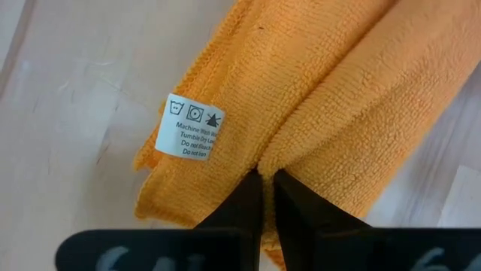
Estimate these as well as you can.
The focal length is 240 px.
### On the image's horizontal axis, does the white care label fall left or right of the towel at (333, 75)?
Left.

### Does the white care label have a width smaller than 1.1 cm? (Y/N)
N.

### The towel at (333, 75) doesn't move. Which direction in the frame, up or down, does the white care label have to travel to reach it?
Up.

